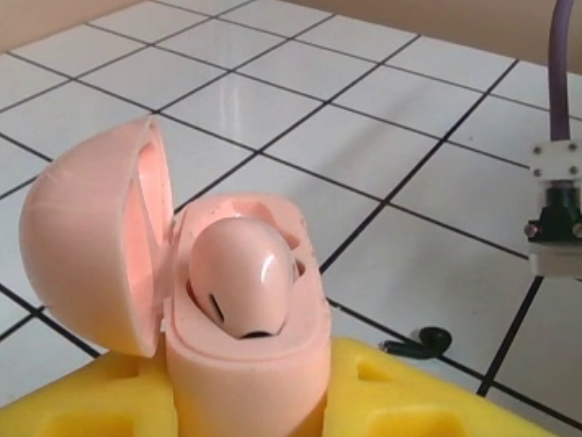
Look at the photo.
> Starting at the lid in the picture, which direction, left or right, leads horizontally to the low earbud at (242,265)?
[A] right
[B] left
[A]
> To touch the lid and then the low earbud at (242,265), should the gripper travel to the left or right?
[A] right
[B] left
[A]
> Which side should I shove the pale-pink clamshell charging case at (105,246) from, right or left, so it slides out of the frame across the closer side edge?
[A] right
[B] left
[A]
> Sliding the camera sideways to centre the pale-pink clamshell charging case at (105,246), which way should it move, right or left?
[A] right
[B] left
[B]
